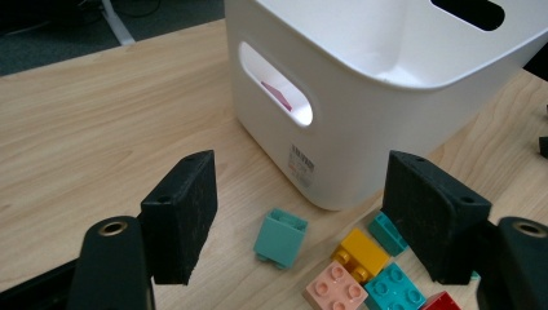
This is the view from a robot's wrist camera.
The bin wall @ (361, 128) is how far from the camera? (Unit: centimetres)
That's 15.0 cm.
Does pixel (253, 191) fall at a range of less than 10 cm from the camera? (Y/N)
N.
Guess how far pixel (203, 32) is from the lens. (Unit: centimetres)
Roughly 40.1 cm from the viewpoint.
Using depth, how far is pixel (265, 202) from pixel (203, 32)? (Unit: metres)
approx 0.281 m
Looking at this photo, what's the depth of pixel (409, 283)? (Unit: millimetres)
198 mm, roughly.
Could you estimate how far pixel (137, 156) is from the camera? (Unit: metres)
It's about 0.265 m away.
